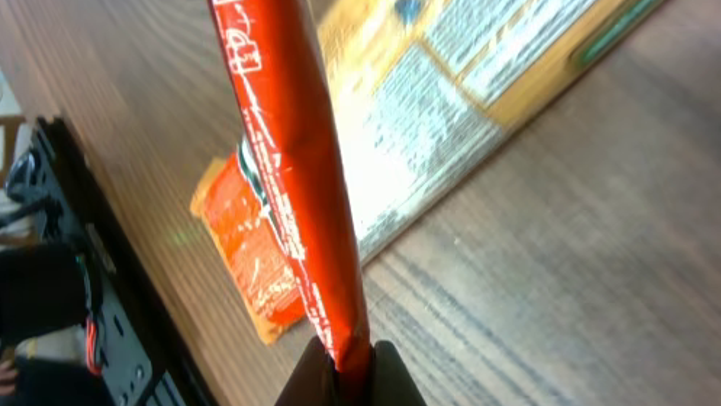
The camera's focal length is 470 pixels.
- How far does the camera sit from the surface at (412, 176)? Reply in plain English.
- The camera is separated from the surface at (412, 176) by 16.3 centimeters.
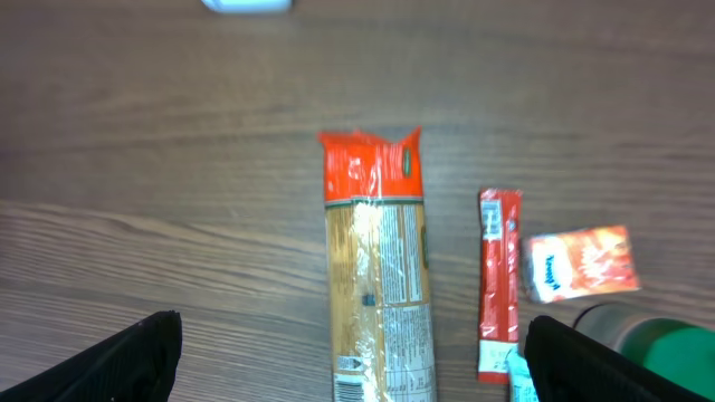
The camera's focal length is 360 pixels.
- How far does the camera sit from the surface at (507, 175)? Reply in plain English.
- The camera is separated from the surface at (507, 175) by 31.6 centimeters.
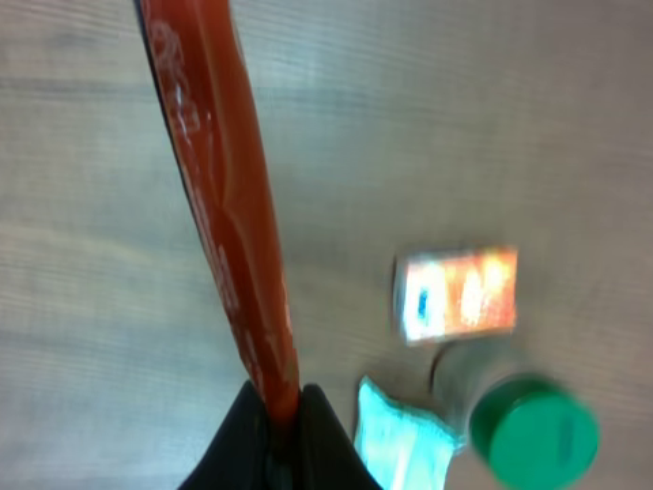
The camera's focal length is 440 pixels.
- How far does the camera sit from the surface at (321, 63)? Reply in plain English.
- The camera is separated from the surface at (321, 63) by 27.0 centimeters.
